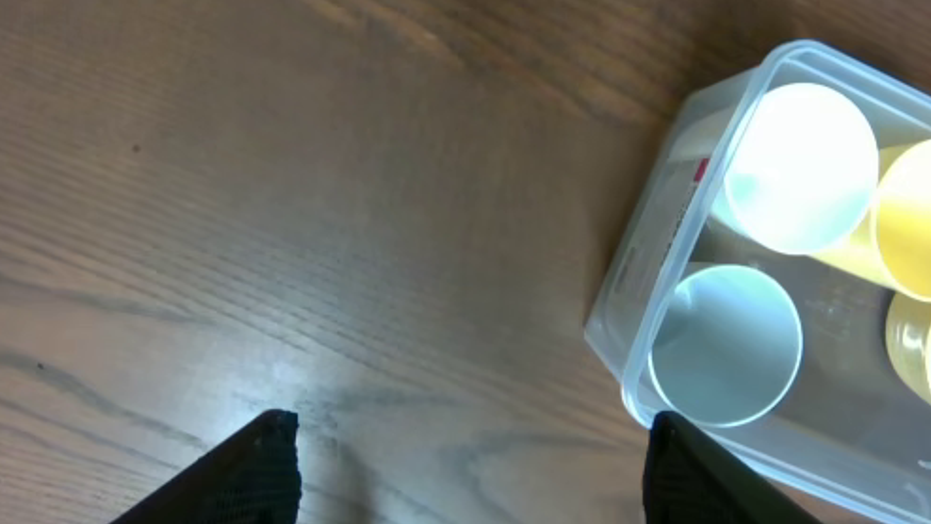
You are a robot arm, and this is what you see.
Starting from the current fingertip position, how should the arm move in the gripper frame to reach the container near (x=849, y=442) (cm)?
25.3 to the right; 22.8 down; 22.4 forward
